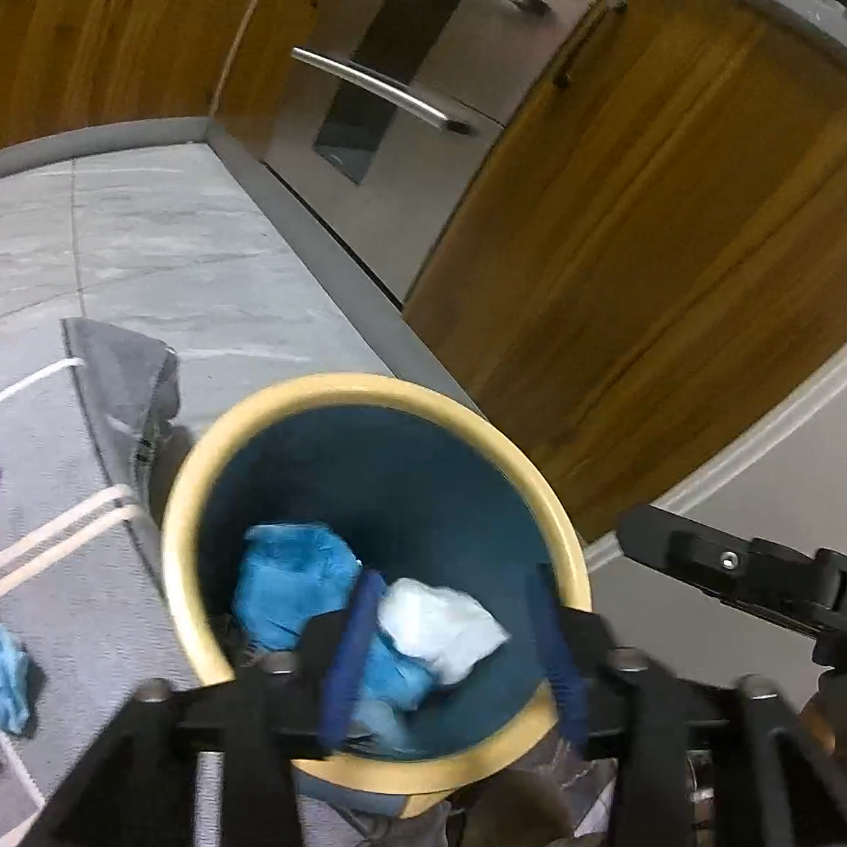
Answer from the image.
In this image, the depth of the crumpled white wad at (442, 629) is roughly 13.0 inches.
The crumpled white wad at (442, 629) measures 3.6 inches across.
